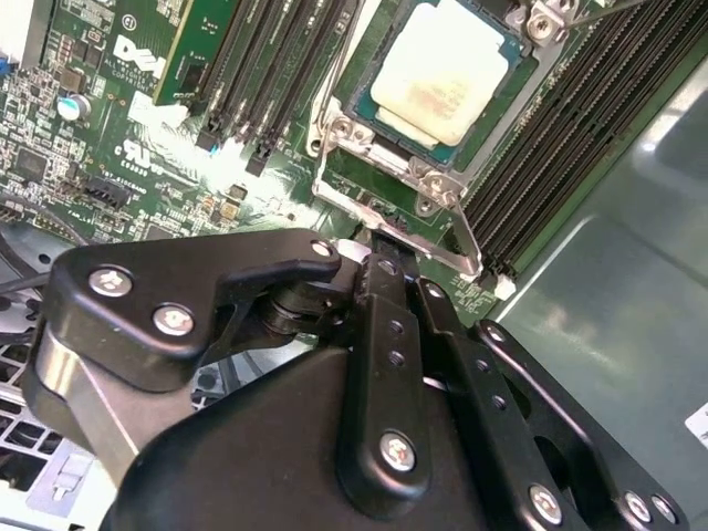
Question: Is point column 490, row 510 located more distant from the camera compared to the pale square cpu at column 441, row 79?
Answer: No

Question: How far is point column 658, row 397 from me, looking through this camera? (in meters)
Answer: Depth: 0.136 meters.

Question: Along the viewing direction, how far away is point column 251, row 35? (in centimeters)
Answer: It's roughly 16.2 centimeters from the lens.

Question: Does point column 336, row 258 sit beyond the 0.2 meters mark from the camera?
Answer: No

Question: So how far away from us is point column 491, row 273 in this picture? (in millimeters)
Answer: That's 199 millimeters.

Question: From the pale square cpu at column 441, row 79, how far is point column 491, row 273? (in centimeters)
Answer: Best guess: 8.7 centimeters.

